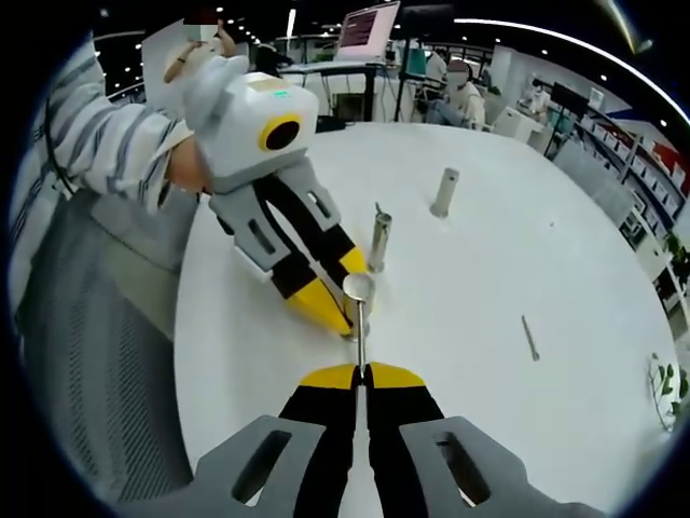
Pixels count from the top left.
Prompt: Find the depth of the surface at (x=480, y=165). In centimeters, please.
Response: 42.4 cm

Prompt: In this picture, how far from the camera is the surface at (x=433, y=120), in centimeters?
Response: 176.4 cm

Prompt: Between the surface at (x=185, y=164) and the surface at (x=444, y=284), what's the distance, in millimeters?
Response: 258 mm

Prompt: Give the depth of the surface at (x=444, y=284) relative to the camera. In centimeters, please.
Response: 21.8 cm

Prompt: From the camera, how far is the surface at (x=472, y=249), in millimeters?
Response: 252 mm

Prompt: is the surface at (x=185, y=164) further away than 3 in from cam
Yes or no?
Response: Yes

